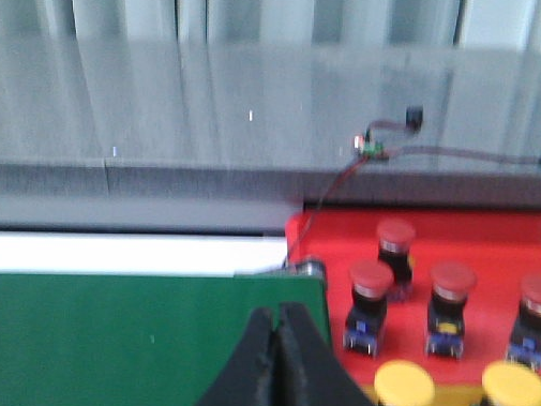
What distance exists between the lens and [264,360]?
0.290 ft

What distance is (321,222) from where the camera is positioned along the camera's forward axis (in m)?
0.607

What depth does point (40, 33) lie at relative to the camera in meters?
1.173

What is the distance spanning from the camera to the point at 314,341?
9.5 centimetres

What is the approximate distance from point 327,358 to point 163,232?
0.566 meters

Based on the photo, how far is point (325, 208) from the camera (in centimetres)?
60.3

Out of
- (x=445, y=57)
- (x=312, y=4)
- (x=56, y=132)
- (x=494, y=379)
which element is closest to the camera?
(x=494, y=379)

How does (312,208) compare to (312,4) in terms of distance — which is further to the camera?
(312,4)

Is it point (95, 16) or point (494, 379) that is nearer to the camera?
point (494, 379)

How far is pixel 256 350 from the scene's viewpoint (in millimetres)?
92

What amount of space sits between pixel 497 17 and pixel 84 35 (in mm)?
873

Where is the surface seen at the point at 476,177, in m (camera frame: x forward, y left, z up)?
(0.565, -0.220, 0.027)

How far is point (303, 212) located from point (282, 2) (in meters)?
0.677

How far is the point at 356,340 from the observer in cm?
45.0

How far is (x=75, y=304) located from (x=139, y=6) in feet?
2.800

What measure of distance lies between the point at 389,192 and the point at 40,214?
405 mm

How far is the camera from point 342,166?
57.5cm

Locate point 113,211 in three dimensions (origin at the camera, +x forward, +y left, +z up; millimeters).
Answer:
(619, 184, -10)

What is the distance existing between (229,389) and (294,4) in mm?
1129

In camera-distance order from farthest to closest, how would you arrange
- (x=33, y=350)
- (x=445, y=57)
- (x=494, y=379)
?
(x=445, y=57) → (x=33, y=350) → (x=494, y=379)

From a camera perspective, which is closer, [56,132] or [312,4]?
[56,132]

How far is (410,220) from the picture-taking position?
1.974ft

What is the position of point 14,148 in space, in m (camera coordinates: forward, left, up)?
(0.608, 0.292, 0.062)
